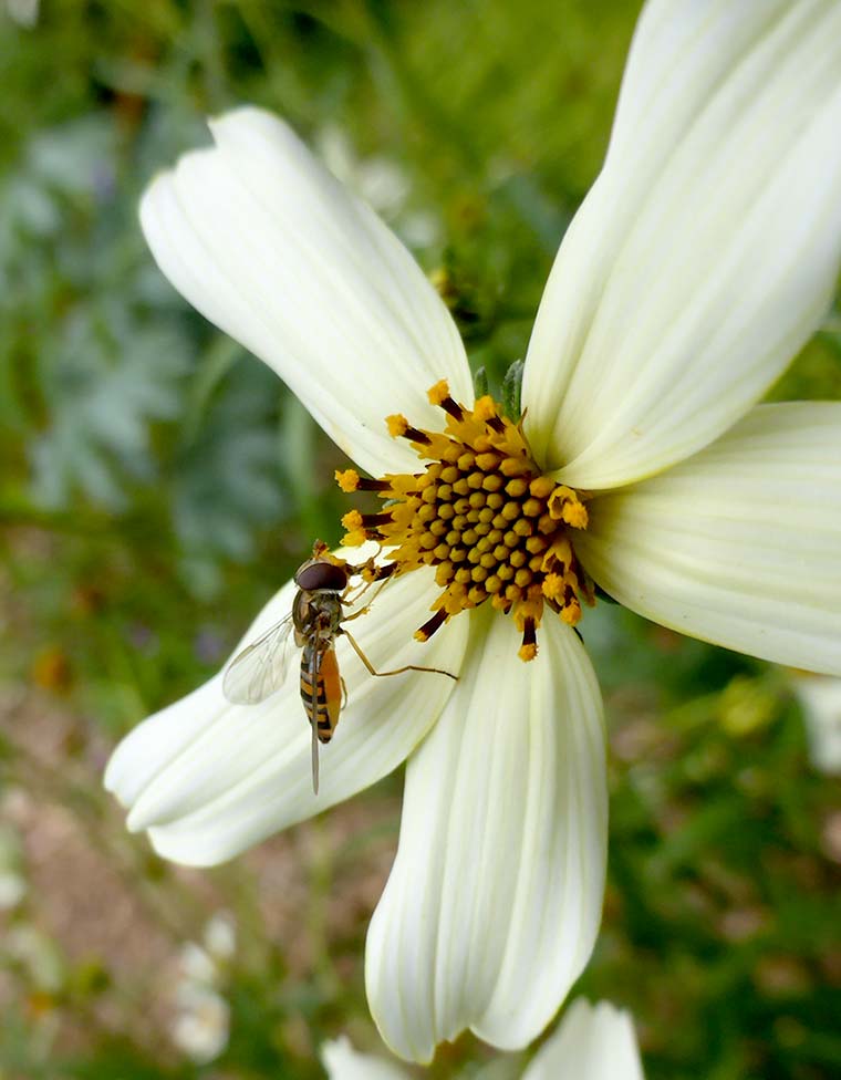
Prompt: Camera-to-white petal near x=495, y=851 range?
Response: It's about 0.080m away.

Prompt: Along the viewing direction, how far away is point x=539, y=466?
Response: About 0.082m from the camera.

Prompt: Need depth of point x=701, y=331 from the camera.
Response: I'd say 0.072m.

Prompt: Estimate how far the white petal near x=495, y=851 lies from point x=529, y=448 in the physical scene.
Response: Around 0.020m.

Prompt: distance point x=539, y=466 and point x=238, y=785
Response: 0.023m or so.

Prompt: Say the depth of point x=529, y=448.
Response: 0.082m from the camera.

